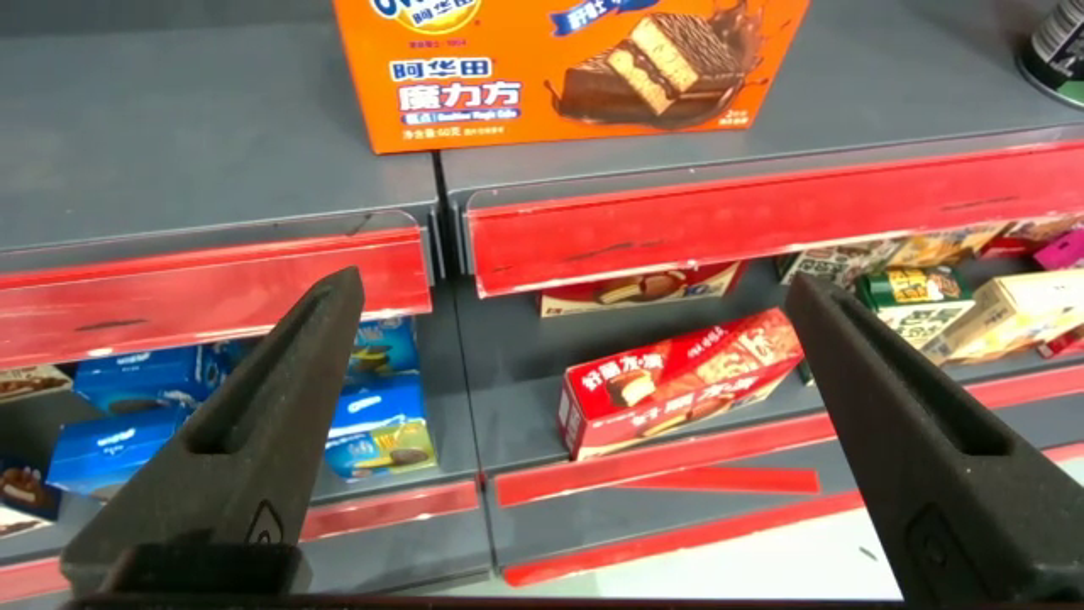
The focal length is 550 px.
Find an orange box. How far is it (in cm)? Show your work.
Pixel: (568, 68)
Edges: (351, 77), (774, 77)
Span in pixels = 774 − 351 = 423 px
Real span ≈ 18.6 cm
Distance from the camera = focal length × real span ÷ span in pixels = 550 × 18.6 ÷ 423 = 24.2 cm
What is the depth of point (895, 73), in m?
0.307
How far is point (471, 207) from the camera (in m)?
0.248
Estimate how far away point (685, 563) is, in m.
1.002
